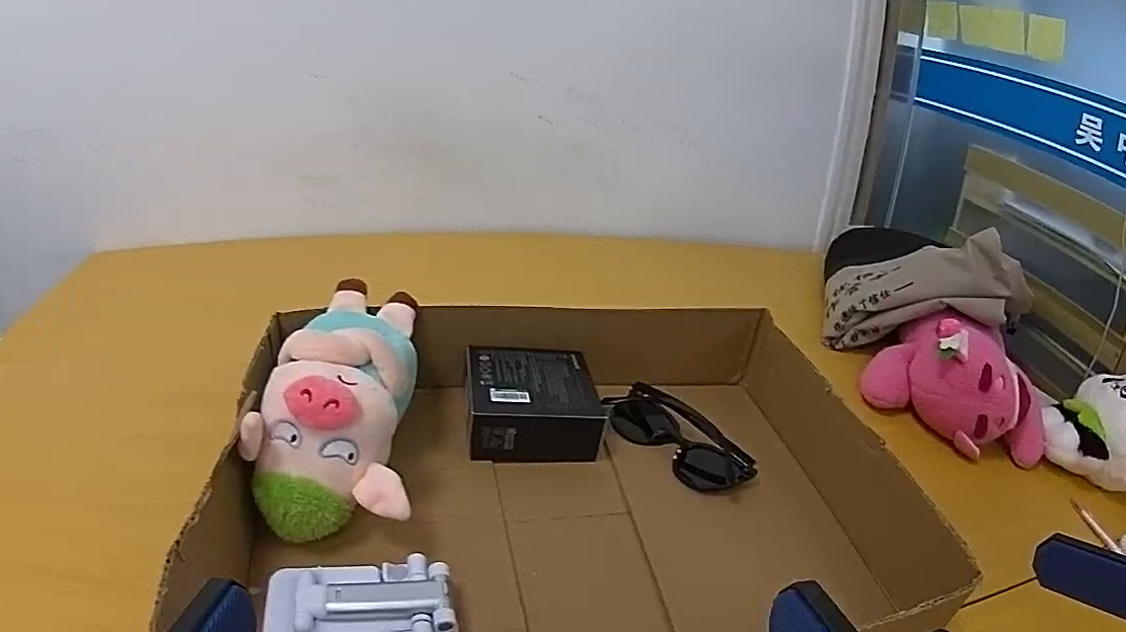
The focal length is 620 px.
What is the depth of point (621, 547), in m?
0.402
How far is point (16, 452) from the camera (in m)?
0.427
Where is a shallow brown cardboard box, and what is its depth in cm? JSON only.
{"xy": [614, 597], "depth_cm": 36.4}
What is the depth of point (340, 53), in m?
0.779
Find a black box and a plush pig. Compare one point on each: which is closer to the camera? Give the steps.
Black box: at (530, 400), depth ≈ 46.1 cm
Plush pig: at (339, 391), depth ≈ 35.5 cm
Depths: 35.5 < 46.1
Closer to the camera: plush pig
